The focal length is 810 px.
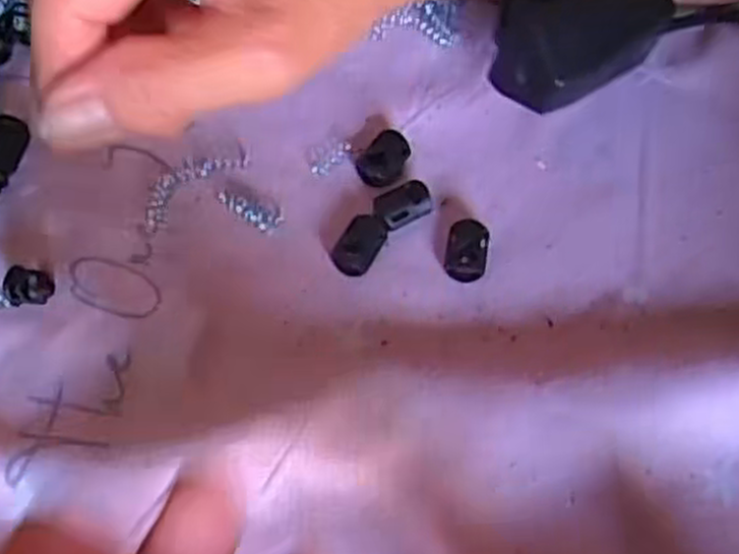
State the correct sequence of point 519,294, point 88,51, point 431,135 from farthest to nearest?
point 431,135, point 519,294, point 88,51

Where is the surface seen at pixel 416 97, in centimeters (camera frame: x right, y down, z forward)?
(1.8, -6.9, 31.1)

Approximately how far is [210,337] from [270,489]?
0.055 m

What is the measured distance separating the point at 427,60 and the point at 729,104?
0.390 feet

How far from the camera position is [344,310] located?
0.905ft

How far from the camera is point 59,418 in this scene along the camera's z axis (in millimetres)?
256

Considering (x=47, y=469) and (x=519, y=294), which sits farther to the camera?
(x=519, y=294)

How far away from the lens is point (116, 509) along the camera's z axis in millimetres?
242

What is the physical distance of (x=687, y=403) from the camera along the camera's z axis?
0.246 meters

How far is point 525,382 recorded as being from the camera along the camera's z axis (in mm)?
246

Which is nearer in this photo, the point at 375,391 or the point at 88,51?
the point at 88,51

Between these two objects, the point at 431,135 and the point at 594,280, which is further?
the point at 431,135

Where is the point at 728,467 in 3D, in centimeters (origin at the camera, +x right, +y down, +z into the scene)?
(11.3, 6.0, 24.5)

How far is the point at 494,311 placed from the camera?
0.273 metres

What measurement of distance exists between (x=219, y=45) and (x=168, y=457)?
0.389 feet

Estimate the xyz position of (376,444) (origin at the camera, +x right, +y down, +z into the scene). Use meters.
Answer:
(0.002, 0.051, 0.244)

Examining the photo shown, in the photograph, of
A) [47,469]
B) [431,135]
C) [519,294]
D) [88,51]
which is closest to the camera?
[88,51]

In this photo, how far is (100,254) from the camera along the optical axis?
285mm

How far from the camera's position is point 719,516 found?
0.241 metres

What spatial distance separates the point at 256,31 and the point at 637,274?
0.152 metres

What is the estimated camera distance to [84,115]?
220 mm

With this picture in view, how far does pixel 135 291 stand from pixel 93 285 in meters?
0.014
